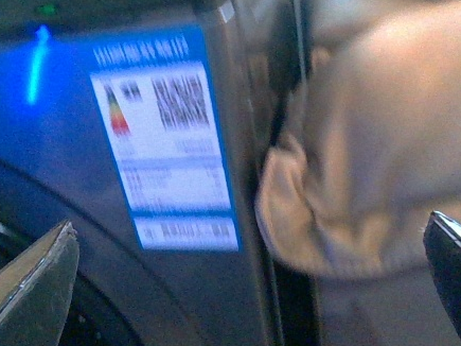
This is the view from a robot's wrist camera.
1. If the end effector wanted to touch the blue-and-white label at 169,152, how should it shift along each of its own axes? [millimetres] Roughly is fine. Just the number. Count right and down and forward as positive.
[-28, 57, 121]
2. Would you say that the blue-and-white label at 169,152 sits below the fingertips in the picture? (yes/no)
no
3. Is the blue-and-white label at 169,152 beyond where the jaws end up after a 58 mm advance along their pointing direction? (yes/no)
yes
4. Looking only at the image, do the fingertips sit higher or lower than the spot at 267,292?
higher
